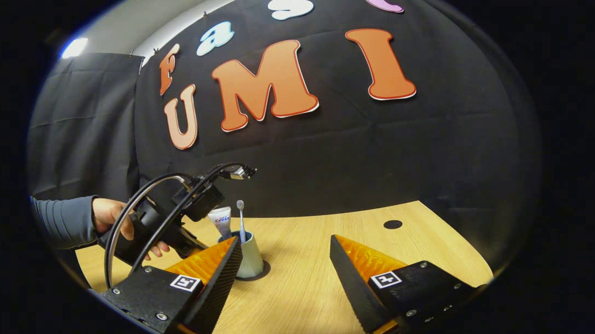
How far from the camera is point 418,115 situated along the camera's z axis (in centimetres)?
39.1

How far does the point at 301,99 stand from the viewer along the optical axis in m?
0.482

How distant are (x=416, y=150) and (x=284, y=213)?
1.611ft

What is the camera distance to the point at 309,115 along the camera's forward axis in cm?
49.1

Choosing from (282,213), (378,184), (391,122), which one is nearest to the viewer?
(391,122)

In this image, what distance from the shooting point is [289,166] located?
552mm

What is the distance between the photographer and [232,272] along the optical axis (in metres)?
0.100

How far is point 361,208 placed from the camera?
51.2 cm

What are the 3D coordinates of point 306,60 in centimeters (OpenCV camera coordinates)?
(3.5, -37.6, 44.7)

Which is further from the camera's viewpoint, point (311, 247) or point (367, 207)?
point (367, 207)

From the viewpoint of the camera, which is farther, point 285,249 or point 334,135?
point 334,135

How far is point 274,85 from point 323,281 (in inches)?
23.07

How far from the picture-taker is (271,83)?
0.494 meters

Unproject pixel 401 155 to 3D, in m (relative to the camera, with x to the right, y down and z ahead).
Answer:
(0.302, -0.038, 0.438)

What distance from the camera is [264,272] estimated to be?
274 mm

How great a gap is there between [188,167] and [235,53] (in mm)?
617

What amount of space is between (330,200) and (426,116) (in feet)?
1.382

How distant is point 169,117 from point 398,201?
1.102 meters

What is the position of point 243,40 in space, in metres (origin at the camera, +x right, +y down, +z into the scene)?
(-0.200, -0.573, 0.491)

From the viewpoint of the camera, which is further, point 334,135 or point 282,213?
point 282,213

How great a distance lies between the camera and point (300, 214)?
1.897ft

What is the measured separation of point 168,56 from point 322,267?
1377 mm

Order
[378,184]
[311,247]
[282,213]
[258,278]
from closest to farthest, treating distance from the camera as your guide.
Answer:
1. [258,278]
2. [311,247]
3. [378,184]
4. [282,213]
